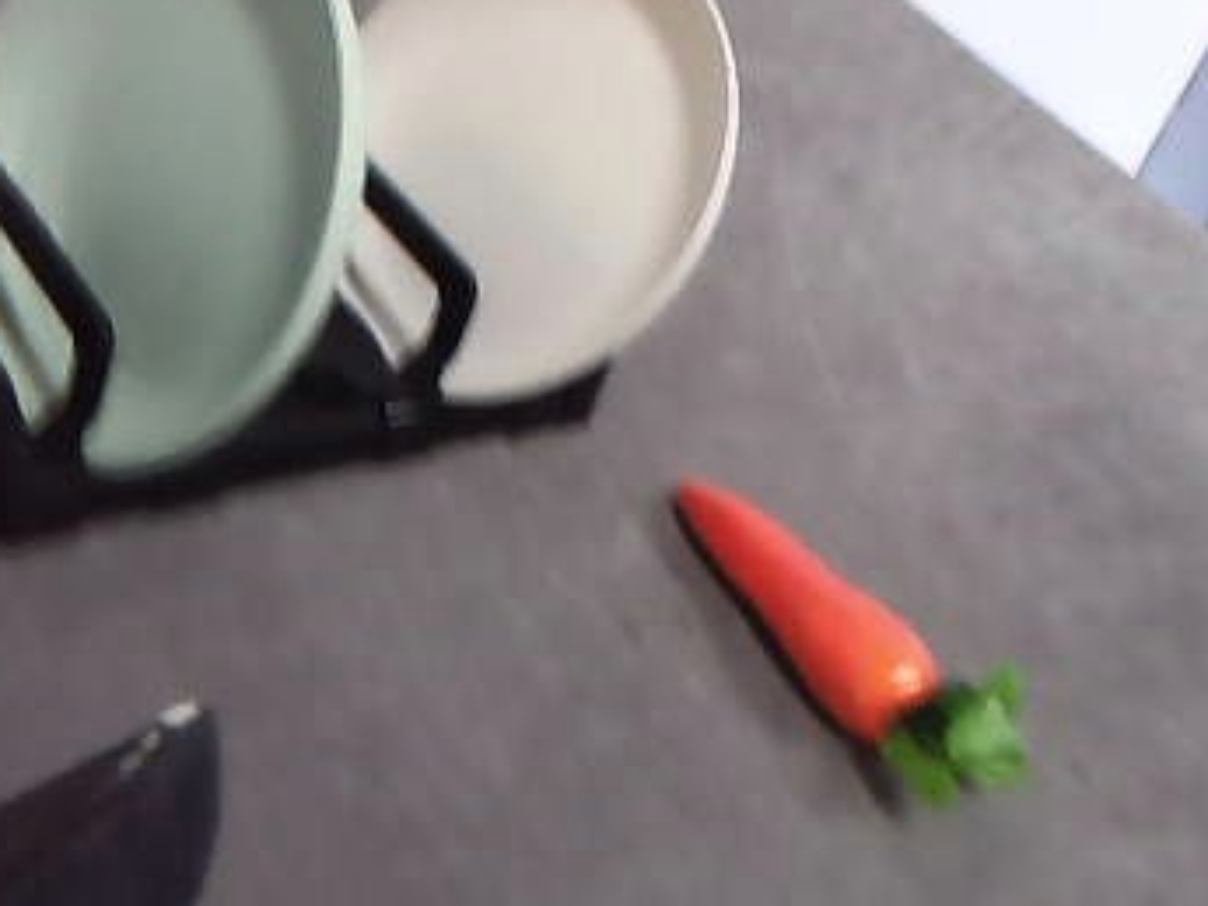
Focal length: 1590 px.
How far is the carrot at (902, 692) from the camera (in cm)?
61.2
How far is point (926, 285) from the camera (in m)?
0.879
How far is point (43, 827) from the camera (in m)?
0.106
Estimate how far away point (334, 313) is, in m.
0.635
